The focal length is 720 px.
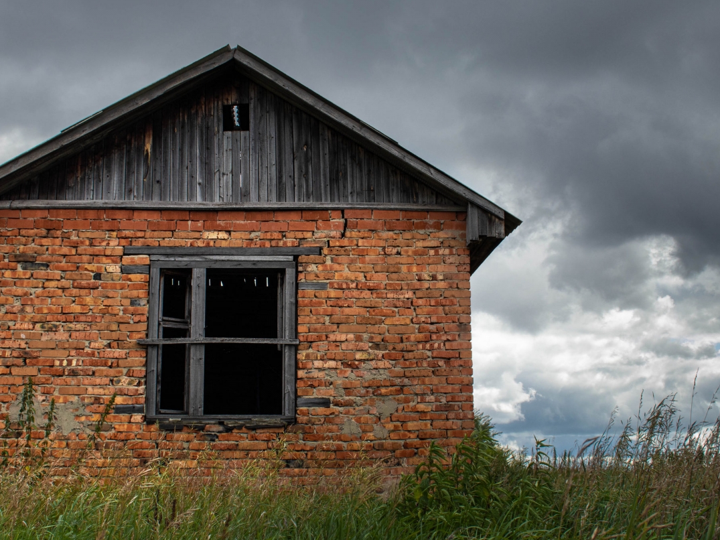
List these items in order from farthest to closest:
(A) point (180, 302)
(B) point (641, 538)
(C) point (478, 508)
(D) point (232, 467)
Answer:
(A) point (180, 302) > (D) point (232, 467) > (C) point (478, 508) > (B) point (641, 538)

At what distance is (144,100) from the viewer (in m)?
8.15

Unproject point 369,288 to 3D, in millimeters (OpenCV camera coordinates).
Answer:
(102, 201, 8059)

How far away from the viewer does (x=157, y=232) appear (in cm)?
808

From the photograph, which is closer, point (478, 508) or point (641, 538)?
point (641, 538)

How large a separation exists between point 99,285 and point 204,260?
117 cm

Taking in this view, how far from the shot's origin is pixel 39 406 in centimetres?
770

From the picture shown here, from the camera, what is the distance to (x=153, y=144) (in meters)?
8.36

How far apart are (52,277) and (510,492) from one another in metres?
5.31

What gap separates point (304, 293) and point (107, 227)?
2334 millimetres

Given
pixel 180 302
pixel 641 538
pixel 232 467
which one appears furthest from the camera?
pixel 180 302

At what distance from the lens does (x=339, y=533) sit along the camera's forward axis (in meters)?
4.44

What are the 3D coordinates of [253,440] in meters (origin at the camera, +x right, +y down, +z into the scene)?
(-1.13, 1.80, 7.71)

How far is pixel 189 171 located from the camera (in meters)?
8.28

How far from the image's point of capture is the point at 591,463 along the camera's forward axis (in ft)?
18.1

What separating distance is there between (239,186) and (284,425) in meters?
2.72

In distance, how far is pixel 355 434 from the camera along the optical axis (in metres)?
7.75

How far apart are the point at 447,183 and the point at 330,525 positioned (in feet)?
14.4

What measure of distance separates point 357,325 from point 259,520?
3668 mm

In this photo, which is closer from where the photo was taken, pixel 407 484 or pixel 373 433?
pixel 407 484

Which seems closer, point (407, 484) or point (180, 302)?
point (407, 484)

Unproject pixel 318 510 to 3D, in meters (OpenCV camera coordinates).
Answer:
(-0.31, 1.78, 5.41)

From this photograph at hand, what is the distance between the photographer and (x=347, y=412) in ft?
25.6
